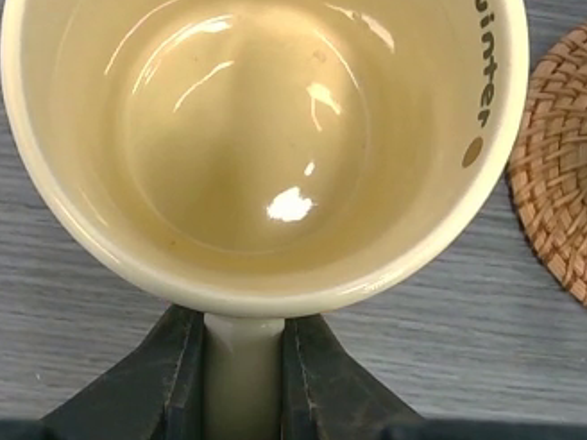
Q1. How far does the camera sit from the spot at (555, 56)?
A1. Roughly 22.5 centimeters

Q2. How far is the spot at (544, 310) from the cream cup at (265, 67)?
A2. Roughly 12.6 centimeters

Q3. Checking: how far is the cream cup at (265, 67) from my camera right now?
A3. Roughly 14.1 centimeters

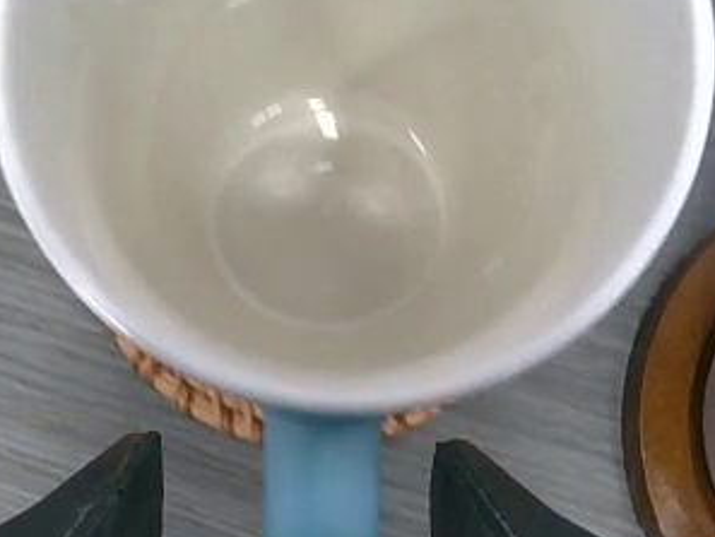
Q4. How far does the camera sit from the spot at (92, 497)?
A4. Roughly 11.1 centimeters

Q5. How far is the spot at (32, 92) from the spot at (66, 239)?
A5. Roughly 1.9 centimeters

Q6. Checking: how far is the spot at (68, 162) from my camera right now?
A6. Roughly 11.8 centimeters

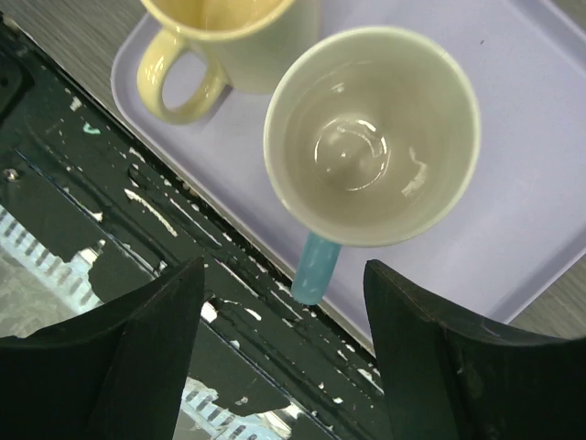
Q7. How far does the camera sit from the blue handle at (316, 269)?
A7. Roughly 15.3 centimeters

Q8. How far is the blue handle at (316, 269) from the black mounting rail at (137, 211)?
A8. Roughly 16.4 centimeters

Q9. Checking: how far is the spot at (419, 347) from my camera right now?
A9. Roughly 8.8 centimeters

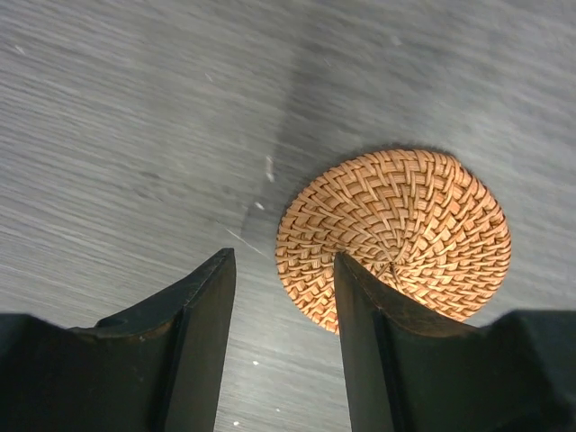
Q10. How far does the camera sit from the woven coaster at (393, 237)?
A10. Roughly 14.3 centimeters

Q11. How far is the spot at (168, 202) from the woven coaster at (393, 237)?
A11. Roughly 9.7 centimeters

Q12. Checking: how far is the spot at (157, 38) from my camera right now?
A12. Roughly 12.1 centimeters

